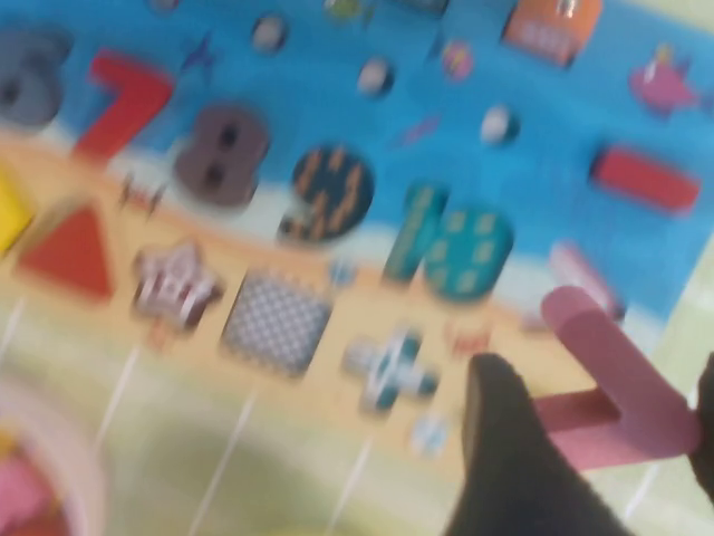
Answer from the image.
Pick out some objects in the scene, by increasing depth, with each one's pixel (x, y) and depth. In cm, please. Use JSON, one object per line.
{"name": "red number seven piece", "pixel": [633, 414], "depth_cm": 14.0}
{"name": "red rectangular block", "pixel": [639, 176], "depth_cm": 22.7}
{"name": "blue wooden puzzle board", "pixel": [418, 95], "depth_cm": 23.4}
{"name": "red number seven piece", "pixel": [142, 92], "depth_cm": 24.1}
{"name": "brown number eight piece", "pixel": [219, 166], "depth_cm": 24.2}
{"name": "black number nine piece", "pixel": [30, 60], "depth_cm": 24.3}
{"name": "checkered square block", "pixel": [277, 323], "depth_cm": 25.0}
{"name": "star-shaped block", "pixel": [175, 286], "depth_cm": 25.2}
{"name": "red triangle block", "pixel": [73, 256], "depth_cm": 25.3}

